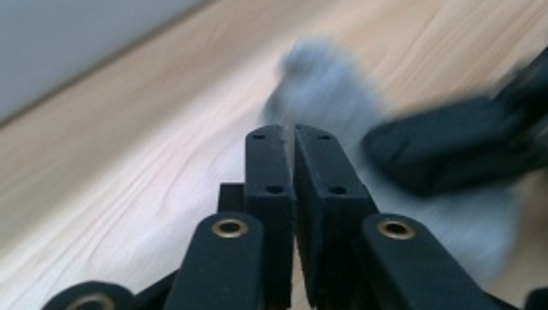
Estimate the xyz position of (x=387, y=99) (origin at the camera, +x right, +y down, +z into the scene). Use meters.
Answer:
(0.048, -0.024, 0.183)

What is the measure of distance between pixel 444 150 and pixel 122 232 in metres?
0.099

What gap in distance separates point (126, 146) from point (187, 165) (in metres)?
0.024

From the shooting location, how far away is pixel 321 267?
76mm

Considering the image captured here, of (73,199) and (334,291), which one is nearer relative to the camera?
(334,291)

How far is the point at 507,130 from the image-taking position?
10.7 centimetres

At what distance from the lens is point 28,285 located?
0.123 m

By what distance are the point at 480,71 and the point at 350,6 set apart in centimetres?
6.9

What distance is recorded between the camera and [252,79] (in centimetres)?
18.1

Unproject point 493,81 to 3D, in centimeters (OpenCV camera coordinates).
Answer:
(9.8, -3.3, 19.7)

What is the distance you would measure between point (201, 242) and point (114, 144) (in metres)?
0.103

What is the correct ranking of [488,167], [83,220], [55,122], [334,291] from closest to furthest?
[334,291], [488,167], [83,220], [55,122]

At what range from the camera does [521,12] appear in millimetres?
230

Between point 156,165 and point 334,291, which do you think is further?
point 156,165

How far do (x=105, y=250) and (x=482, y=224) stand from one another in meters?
0.107

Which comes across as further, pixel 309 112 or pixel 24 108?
pixel 24 108

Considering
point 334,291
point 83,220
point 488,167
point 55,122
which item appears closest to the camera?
point 334,291

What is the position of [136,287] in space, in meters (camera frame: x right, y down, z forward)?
(-0.041, 0.040, 0.127)

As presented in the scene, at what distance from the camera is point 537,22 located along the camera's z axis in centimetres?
22.7

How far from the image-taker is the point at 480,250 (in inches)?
3.87

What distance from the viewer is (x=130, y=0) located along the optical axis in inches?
6.33

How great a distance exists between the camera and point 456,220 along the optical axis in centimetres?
11.2

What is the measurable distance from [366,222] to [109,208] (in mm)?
99
